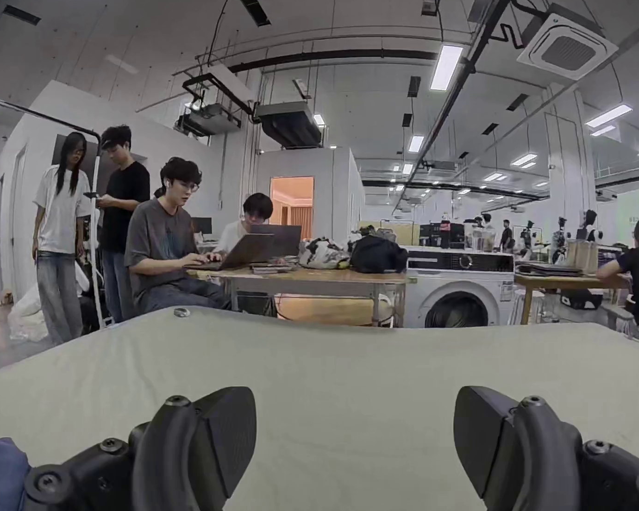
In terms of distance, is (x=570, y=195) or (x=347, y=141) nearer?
(x=570, y=195)

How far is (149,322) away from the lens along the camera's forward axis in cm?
81.9

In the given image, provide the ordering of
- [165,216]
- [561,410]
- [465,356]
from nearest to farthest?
[561,410] < [465,356] < [165,216]

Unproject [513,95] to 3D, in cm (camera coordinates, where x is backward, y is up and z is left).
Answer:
(-495.9, 448.3, -503.2)

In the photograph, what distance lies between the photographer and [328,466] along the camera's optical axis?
284 mm

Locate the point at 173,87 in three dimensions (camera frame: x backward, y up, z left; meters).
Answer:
(-4.521, 3.679, 3.295)

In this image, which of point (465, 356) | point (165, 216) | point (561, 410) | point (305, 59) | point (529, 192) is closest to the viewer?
point (561, 410)

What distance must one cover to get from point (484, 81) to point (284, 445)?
7685 mm

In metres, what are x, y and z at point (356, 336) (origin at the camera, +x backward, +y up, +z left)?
(-0.836, -0.267, -0.120)

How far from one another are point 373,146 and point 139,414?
337.50 inches

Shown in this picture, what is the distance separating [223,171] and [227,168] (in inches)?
4.17

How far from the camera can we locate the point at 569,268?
103.6cm

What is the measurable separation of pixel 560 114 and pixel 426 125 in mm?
4111

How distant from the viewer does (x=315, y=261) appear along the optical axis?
123.7 centimetres

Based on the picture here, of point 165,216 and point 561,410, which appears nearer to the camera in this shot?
point 561,410

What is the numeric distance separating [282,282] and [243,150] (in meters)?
5.516

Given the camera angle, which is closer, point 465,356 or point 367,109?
point 465,356

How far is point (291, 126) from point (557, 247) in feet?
19.144

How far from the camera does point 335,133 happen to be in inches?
307.06

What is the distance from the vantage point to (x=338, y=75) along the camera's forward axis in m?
5.663

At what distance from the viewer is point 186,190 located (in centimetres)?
131.0

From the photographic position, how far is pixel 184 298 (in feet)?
3.922

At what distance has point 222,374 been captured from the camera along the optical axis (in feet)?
1.767
